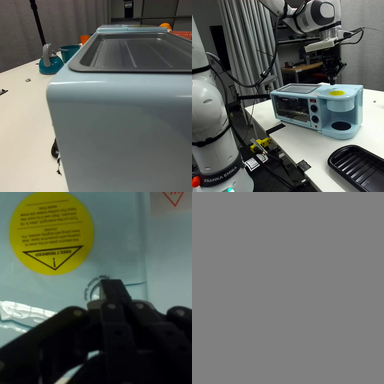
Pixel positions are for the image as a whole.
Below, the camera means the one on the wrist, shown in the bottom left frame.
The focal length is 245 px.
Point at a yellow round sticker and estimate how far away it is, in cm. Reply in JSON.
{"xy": [52, 232], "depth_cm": 18.4}
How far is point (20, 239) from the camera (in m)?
0.19
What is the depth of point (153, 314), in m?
0.12
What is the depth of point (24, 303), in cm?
20.0
